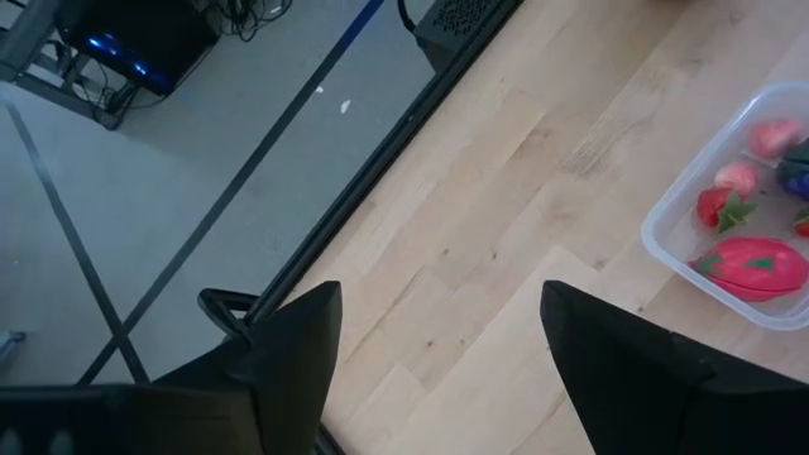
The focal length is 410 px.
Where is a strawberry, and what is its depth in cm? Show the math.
Location: (723, 209)
Endpoints: (709, 226), (734, 191)
Size in the image = sqrt((734 - 709)^2 + (226 - 191)^2) = 43 px
True size: about 3.2 cm
Depth = focal length * true size / size in the image = 410 * 3.2 / 43 = 30.5 cm
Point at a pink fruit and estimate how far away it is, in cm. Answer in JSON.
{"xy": [737, 177], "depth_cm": 32.6}
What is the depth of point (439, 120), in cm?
48.0
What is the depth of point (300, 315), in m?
0.083
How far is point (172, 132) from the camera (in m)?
2.090
